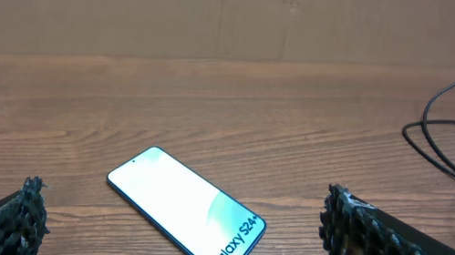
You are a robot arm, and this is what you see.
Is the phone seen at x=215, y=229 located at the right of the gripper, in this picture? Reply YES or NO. YES
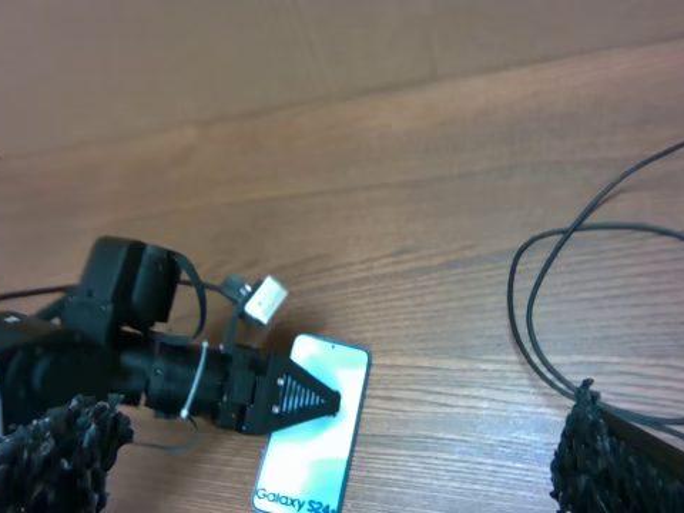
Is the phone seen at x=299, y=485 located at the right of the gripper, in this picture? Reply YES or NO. NO
